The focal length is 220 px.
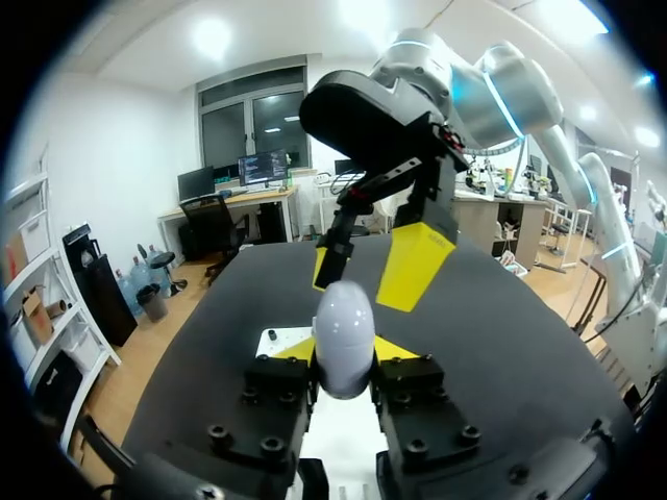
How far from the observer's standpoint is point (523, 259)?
59.07 inches

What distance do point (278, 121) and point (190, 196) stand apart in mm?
1467

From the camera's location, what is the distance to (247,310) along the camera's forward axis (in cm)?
34.6

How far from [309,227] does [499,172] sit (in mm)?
2347

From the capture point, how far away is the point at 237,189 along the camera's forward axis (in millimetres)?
2316

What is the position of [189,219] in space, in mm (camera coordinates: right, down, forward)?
(-1298, -300, 1499)

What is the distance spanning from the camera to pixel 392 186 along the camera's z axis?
168 mm

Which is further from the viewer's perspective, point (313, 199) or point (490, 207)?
point (313, 199)

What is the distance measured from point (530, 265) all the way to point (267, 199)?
257.0 cm

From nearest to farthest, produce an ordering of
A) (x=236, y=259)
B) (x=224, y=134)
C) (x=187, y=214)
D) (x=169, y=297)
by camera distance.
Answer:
1. (x=236, y=259)
2. (x=187, y=214)
3. (x=169, y=297)
4. (x=224, y=134)

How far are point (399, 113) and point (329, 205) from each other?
2247 mm

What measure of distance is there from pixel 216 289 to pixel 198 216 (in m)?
1.466

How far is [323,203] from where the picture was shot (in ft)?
7.583

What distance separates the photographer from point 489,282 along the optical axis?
37.1 centimetres

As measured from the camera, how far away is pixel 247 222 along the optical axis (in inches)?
72.52

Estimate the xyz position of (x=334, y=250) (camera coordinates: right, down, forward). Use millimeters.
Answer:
(-8, -4, 184)

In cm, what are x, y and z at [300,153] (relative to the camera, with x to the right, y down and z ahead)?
(-55.4, -131.3, 259.6)

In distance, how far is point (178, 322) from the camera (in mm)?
1293

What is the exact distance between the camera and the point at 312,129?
0.519 ft

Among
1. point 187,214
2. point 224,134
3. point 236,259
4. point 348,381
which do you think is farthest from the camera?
point 224,134

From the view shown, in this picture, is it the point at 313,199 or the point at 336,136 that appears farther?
the point at 313,199

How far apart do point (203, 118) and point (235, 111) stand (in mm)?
547

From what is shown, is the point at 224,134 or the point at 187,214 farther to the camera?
the point at 224,134
